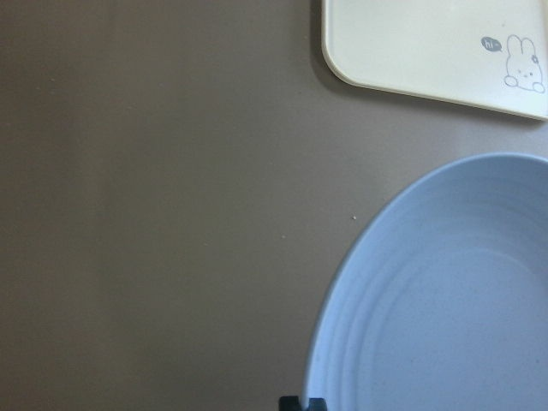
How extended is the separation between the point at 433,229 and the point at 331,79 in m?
0.197

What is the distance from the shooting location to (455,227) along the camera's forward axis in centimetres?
20.3

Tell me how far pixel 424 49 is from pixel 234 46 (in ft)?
0.628

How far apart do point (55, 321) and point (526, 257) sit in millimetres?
283

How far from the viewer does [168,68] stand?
0.993 feet

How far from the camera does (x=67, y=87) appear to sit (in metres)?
0.277

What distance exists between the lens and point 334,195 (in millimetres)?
335

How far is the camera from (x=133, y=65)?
294 millimetres

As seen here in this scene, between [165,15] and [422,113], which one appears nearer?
[165,15]

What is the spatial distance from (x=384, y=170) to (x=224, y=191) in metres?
0.147

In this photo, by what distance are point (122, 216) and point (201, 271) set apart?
0.068 meters

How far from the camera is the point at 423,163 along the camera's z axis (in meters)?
0.370

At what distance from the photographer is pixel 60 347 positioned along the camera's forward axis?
0.834ft

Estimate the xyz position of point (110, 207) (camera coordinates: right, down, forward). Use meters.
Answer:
(-0.113, 0.000, 0.276)

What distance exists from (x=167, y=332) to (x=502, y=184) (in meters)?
0.227

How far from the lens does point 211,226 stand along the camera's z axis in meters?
0.297

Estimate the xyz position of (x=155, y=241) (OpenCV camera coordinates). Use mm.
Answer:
(-84, 24, 282)

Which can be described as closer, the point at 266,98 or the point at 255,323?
the point at 255,323

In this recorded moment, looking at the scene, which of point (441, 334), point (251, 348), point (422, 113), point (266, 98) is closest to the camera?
point (441, 334)

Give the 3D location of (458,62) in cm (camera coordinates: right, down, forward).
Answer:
(18.5, -14.7, 40.0)

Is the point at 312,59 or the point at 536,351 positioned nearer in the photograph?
the point at 536,351

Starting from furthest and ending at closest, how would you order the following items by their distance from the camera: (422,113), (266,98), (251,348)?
1. (422,113)
2. (266,98)
3. (251,348)

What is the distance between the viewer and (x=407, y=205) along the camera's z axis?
0.617 ft
